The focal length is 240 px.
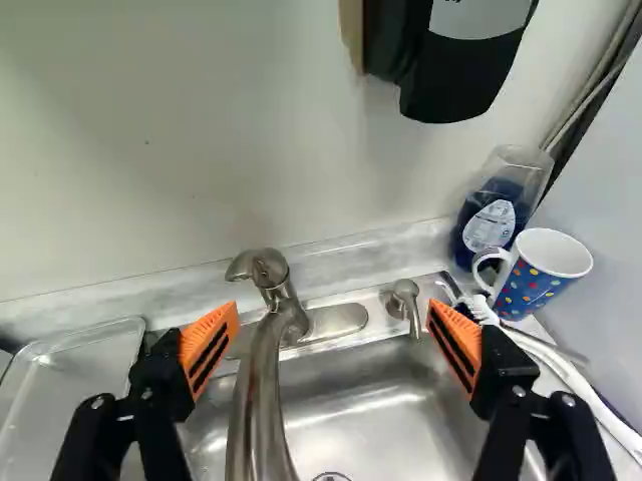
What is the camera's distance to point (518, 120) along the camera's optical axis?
327mm

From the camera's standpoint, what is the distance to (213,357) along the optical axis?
0.145m

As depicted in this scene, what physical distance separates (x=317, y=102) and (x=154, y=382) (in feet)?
0.934

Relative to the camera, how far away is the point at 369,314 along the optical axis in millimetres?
427

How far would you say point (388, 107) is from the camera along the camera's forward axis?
0.285 metres

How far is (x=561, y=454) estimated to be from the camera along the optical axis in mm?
89

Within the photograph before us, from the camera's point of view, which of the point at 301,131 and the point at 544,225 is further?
the point at 544,225

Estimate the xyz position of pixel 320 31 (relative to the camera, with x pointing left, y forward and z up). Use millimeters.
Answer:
(10, 222, 208)

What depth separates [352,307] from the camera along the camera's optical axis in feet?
1.417

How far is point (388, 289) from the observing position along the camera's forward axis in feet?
1.514

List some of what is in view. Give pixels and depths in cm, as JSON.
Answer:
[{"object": "steel sink", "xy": [371, 416], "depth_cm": 48.4}, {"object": "bottle", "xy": [492, 226], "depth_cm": 35.7}, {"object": "shallow metal tray", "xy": [76, 387], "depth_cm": 37.8}, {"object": "metal faucet", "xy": [262, 391], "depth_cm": 17.4}, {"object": "blue mug", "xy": [538, 284], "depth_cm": 31.3}]

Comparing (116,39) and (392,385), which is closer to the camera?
(116,39)

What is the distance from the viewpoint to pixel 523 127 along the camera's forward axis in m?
0.336

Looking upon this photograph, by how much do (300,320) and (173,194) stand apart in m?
0.248

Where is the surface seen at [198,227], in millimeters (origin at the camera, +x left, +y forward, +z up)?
(199, 356, 33)

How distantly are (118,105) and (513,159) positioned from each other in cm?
45.1

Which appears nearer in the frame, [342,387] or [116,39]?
[116,39]

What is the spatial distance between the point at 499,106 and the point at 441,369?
42.1cm
